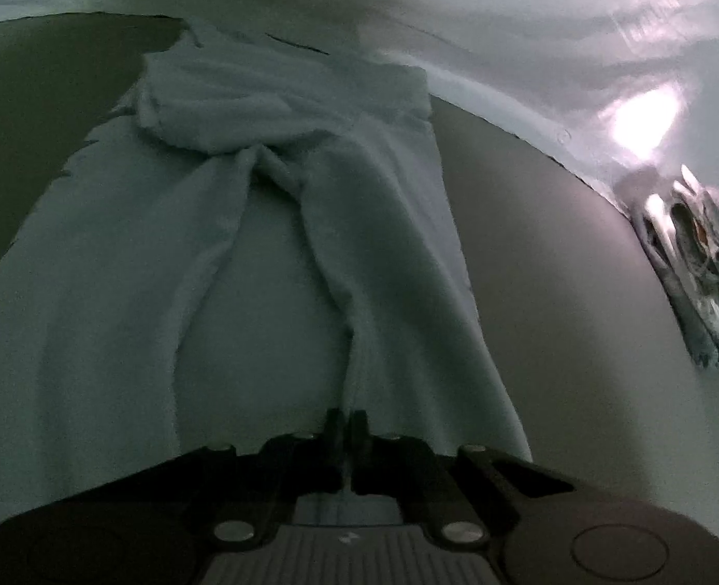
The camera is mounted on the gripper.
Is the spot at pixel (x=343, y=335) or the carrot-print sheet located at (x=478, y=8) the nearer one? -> spot at pixel (x=343, y=335)
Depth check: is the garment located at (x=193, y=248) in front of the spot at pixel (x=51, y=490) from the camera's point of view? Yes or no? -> No.
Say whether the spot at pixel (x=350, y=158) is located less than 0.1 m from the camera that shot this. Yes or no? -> No.
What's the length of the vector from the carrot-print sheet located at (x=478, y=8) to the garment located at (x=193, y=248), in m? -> 0.446
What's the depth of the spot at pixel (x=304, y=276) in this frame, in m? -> 0.190
